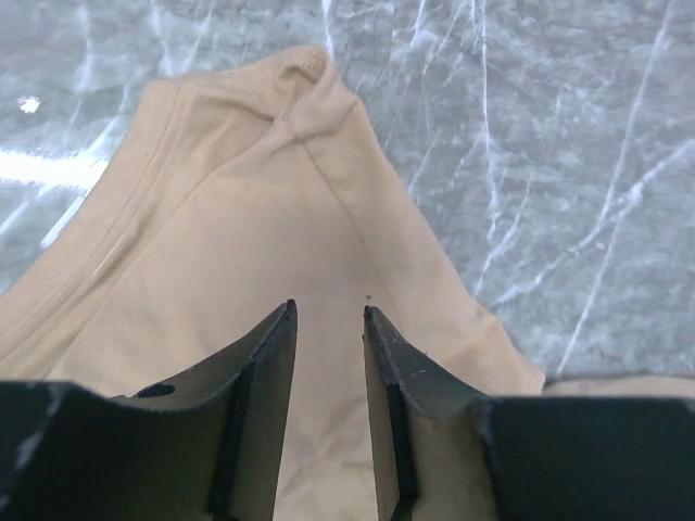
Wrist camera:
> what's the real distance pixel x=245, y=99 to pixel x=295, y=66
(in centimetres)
It's about 3.4cm.
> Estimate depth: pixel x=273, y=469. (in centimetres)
I'd say 10.3cm.
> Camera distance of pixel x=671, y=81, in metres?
About 0.340m from the camera.
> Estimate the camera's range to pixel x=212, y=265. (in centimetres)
23.4cm from the camera.
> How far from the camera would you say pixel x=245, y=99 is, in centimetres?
Around 23.0cm.
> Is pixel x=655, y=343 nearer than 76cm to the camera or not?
yes
